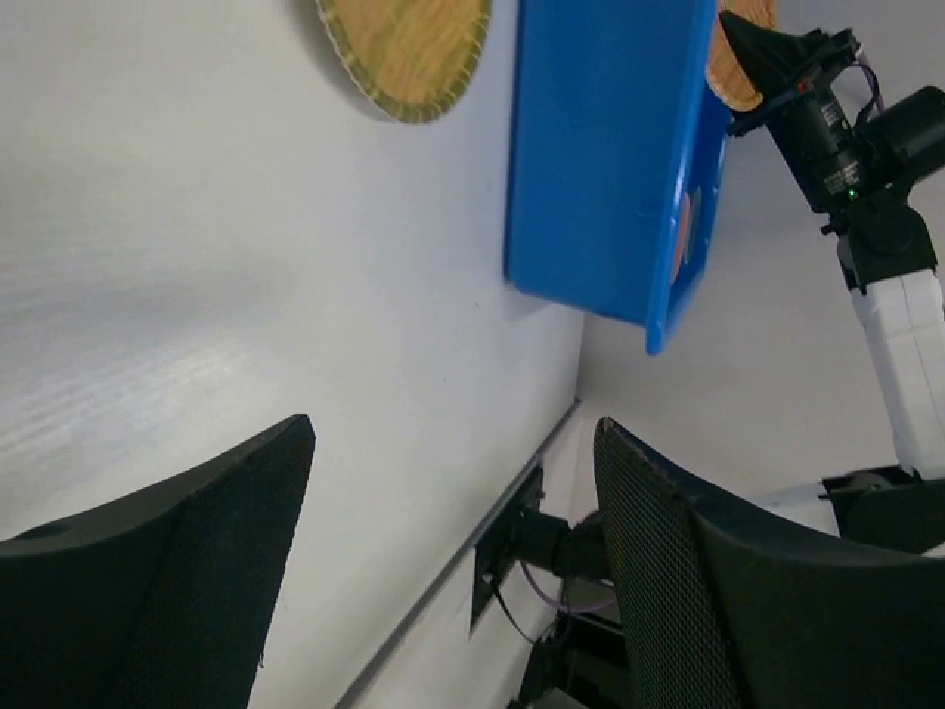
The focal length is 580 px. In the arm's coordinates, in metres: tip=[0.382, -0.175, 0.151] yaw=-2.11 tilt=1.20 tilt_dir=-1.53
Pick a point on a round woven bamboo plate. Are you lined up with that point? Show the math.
Round woven bamboo plate: at (411, 52)
Going straight down, the gripper lands at: (106, 348)
Gap right in the image ~ 0.183 m
Gap up in the image ~ 0.118 m
Image right, in the arm's axes = (cos(yaw), sin(yaw)) = (cos(-2.11), sin(-2.11)) = (-0.513, -0.858)
Image up, in the arm's axes = (-sin(yaw), cos(yaw)) = (0.858, -0.513)
Move = gap right * image right + gap up * image up = 0.183 * (-0.513, -0.858) + 0.118 * (0.858, -0.513) = (0.007, -0.218) m
New position = tip + move = (0.382, -0.175) + (0.007, -0.218) = (0.389, -0.393) m
Distance to move = sqrt(0.007**2 + (-0.218)**2) = 0.218 m
Lined up (within 0.02 m)? 0.218 >= 0.02, so no
